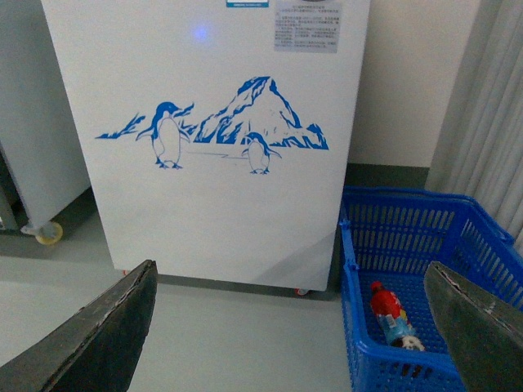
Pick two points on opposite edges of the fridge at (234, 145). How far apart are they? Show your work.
Real size ≈ 52.8 cm
Opposite edges: (81, 145), (348, 145)
Apparent size = 348 - 81 = 267 px
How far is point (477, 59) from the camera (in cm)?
83.0
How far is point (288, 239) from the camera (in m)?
0.719
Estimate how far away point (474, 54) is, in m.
0.830
